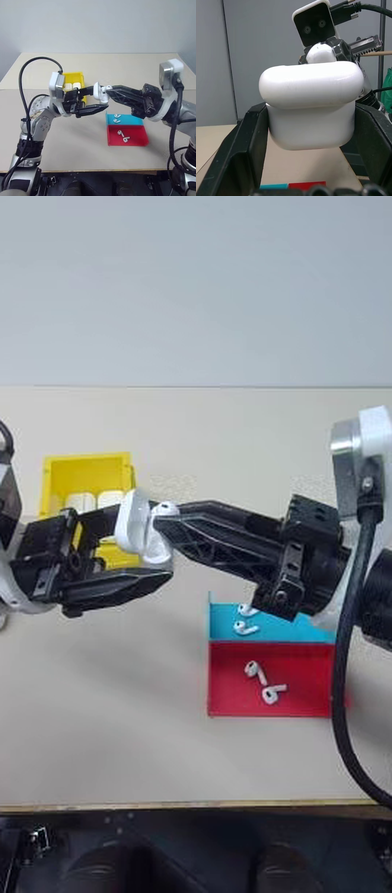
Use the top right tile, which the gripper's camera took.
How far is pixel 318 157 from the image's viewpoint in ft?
1.338

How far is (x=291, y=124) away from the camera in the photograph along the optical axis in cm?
8.8

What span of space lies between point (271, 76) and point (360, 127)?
0.175 feet

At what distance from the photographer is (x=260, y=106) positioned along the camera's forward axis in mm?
93

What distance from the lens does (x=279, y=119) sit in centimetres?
8.8

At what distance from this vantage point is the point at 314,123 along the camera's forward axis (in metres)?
0.087

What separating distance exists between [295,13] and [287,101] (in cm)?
14.7

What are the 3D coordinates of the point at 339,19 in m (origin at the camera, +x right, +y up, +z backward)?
(0.056, 0.097, -0.197)

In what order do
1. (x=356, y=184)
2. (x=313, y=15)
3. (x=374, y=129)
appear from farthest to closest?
(x=356, y=184) → (x=313, y=15) → (x=374, y=129)

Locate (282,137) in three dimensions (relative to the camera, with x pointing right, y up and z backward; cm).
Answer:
(-0.6, -2.3, -9.1)

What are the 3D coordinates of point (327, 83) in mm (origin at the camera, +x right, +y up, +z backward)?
(16, 7, -74)

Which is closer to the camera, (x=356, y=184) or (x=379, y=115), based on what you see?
(x=379, y=115)

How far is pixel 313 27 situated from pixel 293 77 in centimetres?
13.3

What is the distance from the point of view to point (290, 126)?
0.291 ft

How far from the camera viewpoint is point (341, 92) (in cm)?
7.4

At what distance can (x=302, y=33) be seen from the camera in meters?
0.195

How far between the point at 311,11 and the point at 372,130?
156 millimetres

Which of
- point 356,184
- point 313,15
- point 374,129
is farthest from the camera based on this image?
point 356,184

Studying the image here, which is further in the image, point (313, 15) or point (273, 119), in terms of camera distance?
point (313, 15)

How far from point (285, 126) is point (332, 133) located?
26mm

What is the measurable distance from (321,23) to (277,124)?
14.1cm

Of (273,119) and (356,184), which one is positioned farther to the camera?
(356,184)

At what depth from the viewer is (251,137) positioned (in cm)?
6.5
